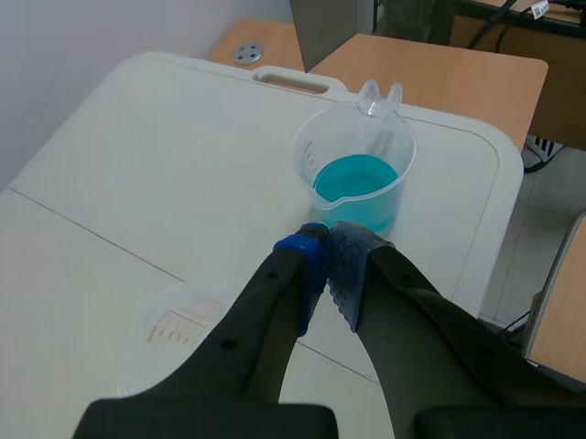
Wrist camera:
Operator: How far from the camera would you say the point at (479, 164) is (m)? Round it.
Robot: 0.33 metres.
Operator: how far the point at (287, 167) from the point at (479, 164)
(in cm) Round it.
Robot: 18 centimetres.
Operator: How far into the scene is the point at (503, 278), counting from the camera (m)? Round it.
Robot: 1.14 metres.
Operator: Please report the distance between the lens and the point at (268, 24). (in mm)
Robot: 886 millimetres.
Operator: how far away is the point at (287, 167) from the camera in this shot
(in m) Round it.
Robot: 0.38 metres.
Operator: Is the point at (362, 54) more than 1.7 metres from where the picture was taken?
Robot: No.
